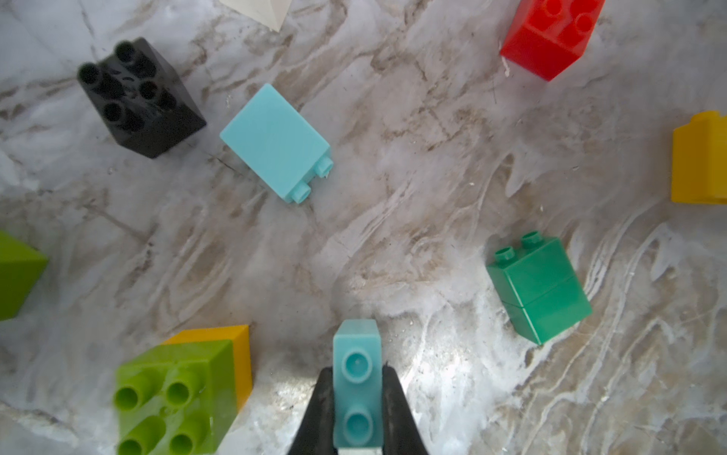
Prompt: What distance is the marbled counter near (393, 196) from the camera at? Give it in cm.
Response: About 13 centimeters.

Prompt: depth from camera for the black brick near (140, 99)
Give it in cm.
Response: About 11 centimeters.

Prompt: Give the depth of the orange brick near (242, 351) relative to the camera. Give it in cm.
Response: About 12 centimeters.

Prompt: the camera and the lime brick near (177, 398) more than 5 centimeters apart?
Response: Yes.

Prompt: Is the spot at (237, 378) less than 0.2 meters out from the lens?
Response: Yes.

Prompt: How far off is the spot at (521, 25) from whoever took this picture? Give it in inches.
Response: About 5 inches.

